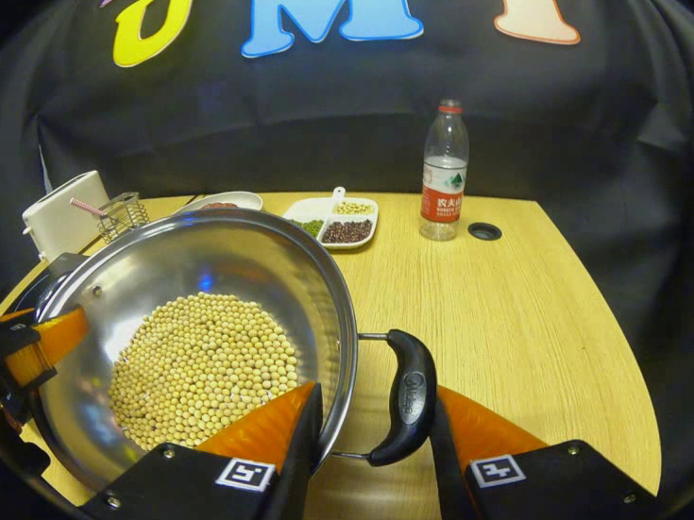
Looking at this photo, what's the depth of the spot at (x=504, y=204)? Report lengths in centimeters.
Answer:
approximately 52.5 cm
Q: distance between the spot at (x=423, y=362) and the spot at (x=559, y=312)? Report lengths in centimeters.
Answer:
approximately 25.9 cm
So how far away from us is the spot at (x=559, y=312) in this picture? Report lengths in centimeters.
Answer:
approximately 28.2 cm
Tell me the distance from the camera to the spot at (x=319, y=173). Report lengths in centimeters.
Answer:
approximately 60.2 cm
From this vantage point, how far off is the spot at (x=372, y=373)? Report lengths in centimeters.
Answer:
approximately 25.7 cm
What's the camera depth reading for the spot at (x=217, y=311)? Report lengths in centimeters.
Answer:
approximately 24.2 cm
What depth does the camera see the spot at (x=423, y=362) at? Report lengths in centimeters.
Answer:
approximately 12.9 cm
What is the distance between the camera and the spot at (x=543, y=415)? Report lengths in centimeters.
Answer:
approximately 18.5 cm
